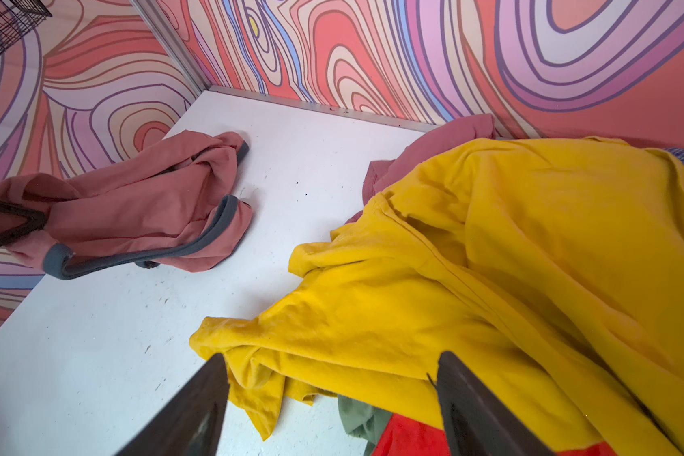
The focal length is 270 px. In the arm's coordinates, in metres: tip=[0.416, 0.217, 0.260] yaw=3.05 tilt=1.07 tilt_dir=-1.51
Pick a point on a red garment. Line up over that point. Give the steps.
Red garment: pixel (409, 438)
Spot straight below the gripper: (371, 386)
Error right in the image: about 0.023 m
Error up in the image: about -0.030 m
Image right, in the arm's axes = (cos(yaw), sin(yaw)) = (cos(3.05), sin(3.05)) = (-0.996, 0.091)
Image up, in the arm's axes = (-sin(yaw), cos(yaw)) = (-0.091, -0.996)
Move = error right * image right + error up * image up = 0.023 * (-0.996, 0.091) + (-0.030) * (-0.091, -0.996) = (-0.020, 0.032) m
Target = tip + move = (0.416, 0.217) + (-0.020, 0.032) = (0.396, 0.249) m
Length of the move = sqrt((-0.020)^2 + 0.032^2) = 0.038 m
Lined up already (within 0.02 m)? 0.038 >= 0.02, so no
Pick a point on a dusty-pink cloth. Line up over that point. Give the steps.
Dusty-pink cloth: pixel (474, 127)
Spot straight below the gripper: (371, 386)
Error right in the image: about 0.146 m
Error up in the image: about 0.254 m
Image right, in the arm's axes = (cos(yaw), sin(yaw)) = (cos(3.05), sin(3.05)) = (-0.996, 0.091)
Image up, in the arm's axes = (-sin(yaw), cos(yaw)) = (-0.091, -0.996)
Move = error right * image right + error up * image up = 0.146 * (-0.996, 0.091) + 0.254 * (-0.091, -0.996) = (-0.169, -0.240) m
Target = tip + move = (0.416, 0.217) + (-0.169, -0.240) = (0.247, -0.023) m
Length of the move = sqrt((-0.169)^2 + (-0.240)^2) = 0.294 m
Lined up already (within 0.02 m)? 0.294 >= 0.02, so no
